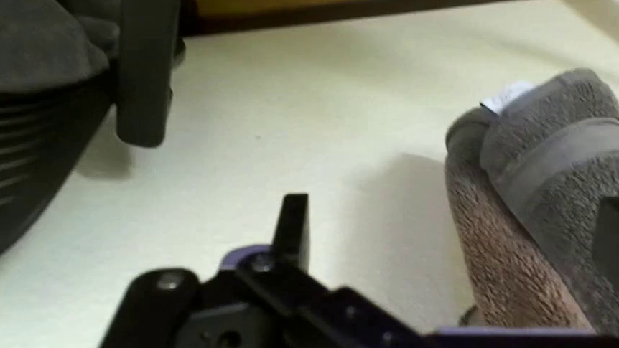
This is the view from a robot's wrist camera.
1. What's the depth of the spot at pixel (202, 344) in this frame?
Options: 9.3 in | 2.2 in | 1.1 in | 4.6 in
4.6 in
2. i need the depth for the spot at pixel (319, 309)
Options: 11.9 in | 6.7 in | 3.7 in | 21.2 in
3.7 in
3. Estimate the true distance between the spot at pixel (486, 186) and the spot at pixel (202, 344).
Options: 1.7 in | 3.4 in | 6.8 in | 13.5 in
13.5 in
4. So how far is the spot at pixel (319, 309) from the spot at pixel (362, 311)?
0.3 in.
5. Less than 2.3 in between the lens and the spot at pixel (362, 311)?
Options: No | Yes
No
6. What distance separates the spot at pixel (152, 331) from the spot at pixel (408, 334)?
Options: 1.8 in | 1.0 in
1.8 in
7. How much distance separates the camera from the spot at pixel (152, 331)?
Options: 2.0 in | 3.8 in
3.8 in
